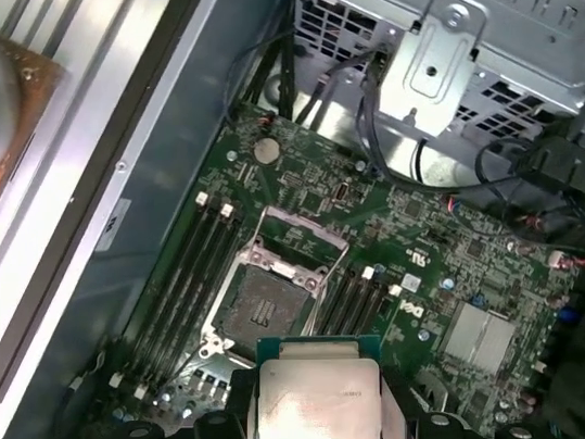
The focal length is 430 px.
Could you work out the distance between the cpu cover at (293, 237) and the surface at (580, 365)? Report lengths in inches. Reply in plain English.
Straight-line distance, the cpu cover at (293, 237) to the surface at (580, 365): 8.6 inches.

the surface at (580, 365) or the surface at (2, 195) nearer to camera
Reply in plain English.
Comparing how far the surface at (580, 365) and the surface at (2, 195) are from the camera, the nearer is the surface at (580, 365).

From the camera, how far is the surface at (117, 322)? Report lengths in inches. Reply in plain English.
In this image, the depth of the surface at (117, 322) is roughly 12.7 inches.

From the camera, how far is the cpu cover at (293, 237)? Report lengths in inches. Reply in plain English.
The camera sees the cpu cover at (293, 237) at a depth of 13.2 inches.

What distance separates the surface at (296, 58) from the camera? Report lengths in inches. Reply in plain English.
The camera sees the surface at (296, 58) at a depth of 14.2 inches.

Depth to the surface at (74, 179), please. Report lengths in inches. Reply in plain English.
The image puts the surface at (74, 179) at a depth of 13.9 inches.

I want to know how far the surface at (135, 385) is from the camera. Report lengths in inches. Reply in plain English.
The depth of the surface at (135, 385) is 12.4 inches.

